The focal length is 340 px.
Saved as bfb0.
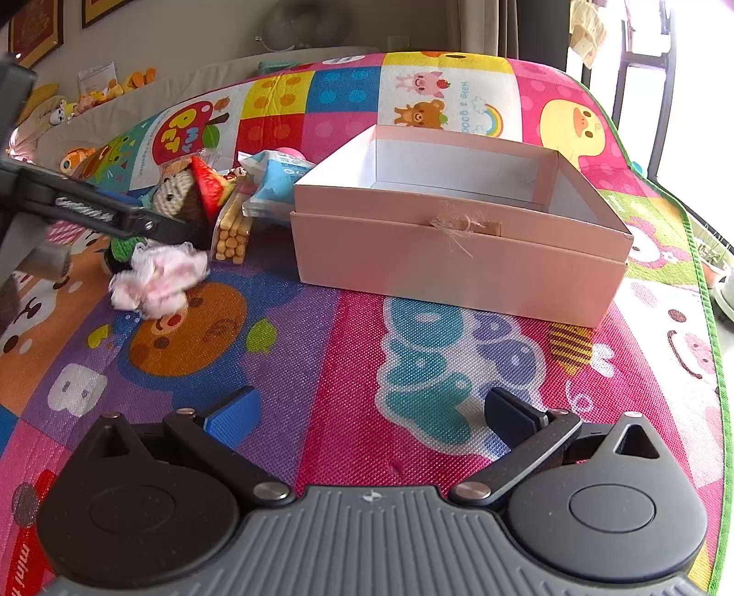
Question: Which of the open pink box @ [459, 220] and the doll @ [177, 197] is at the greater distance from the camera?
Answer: My answer is the doll.

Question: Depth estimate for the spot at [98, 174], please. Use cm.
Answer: I'd say 43.6 cm.

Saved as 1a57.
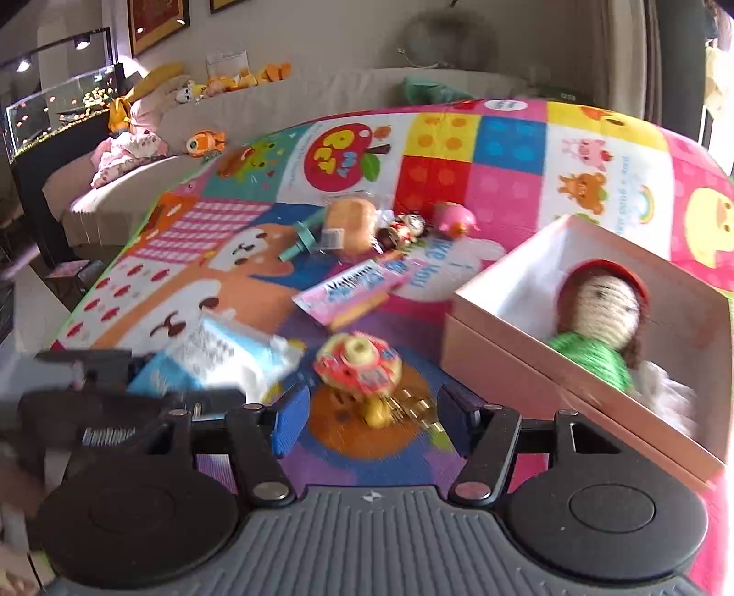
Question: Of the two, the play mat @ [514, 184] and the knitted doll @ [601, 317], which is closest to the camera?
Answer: The knitted doll.

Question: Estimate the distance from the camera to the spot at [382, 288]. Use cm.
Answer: 28.6 cm, roughly.

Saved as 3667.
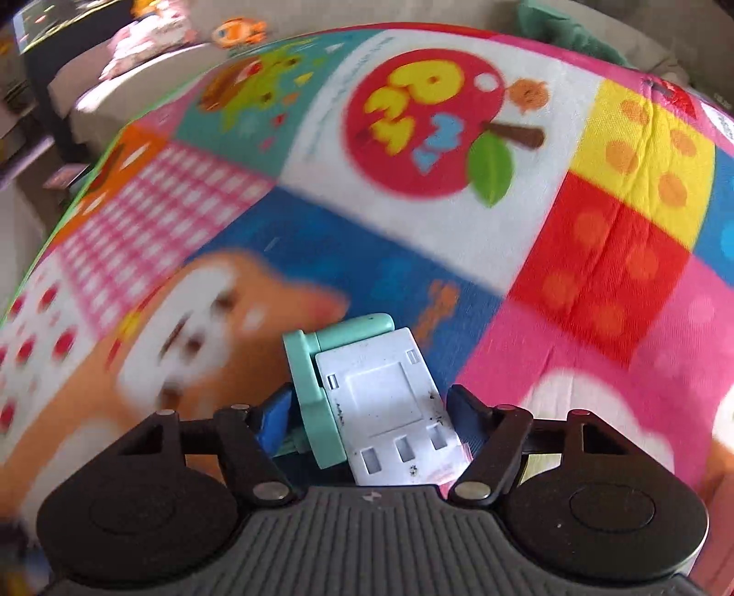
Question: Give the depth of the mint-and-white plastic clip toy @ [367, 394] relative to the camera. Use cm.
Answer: It's roughly 12.8 cm from the lens.

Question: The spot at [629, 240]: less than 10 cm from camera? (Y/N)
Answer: N

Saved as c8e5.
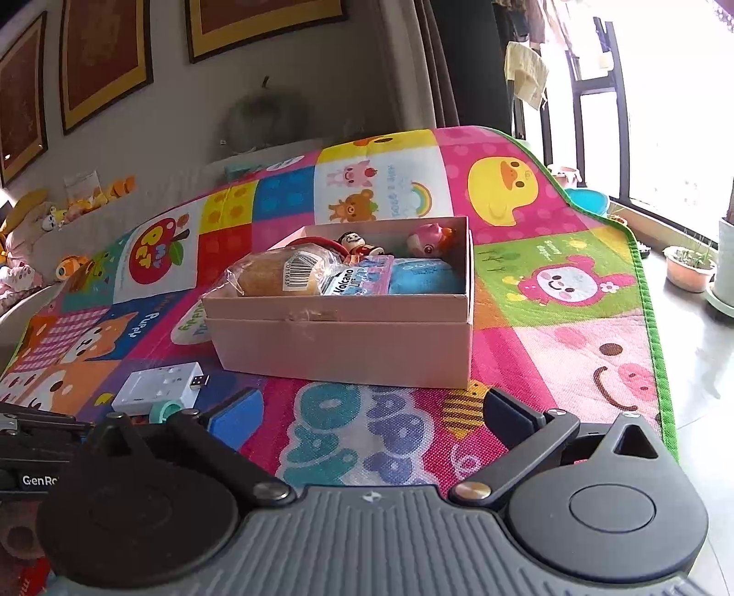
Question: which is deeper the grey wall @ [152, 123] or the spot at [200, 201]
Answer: The grey wall @ [152, 123] is the more distant one.

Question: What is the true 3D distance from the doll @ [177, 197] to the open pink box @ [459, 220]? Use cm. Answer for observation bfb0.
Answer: My estimate is 20.8 cm.

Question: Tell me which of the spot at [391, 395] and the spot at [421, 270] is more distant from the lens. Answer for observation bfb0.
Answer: My answer is the spot at [421, 270].

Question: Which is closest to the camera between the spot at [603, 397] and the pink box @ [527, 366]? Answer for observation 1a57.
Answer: I'd say the spot at [603, 397].

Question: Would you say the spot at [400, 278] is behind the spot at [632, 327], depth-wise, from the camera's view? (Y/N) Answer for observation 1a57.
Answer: Y

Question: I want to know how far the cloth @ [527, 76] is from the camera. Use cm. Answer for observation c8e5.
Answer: 107.7 cm from the camera.

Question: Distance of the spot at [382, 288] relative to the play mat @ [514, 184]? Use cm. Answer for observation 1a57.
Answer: About 25.9 cm.

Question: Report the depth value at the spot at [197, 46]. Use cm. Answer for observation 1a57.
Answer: Estimated at 130.7 cm.

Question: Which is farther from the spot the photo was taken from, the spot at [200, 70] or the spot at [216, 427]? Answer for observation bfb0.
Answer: The spot at [200, 70], by depth.

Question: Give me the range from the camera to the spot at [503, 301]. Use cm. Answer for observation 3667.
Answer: The camera is 20.2 cm from the spot at [503, 301].

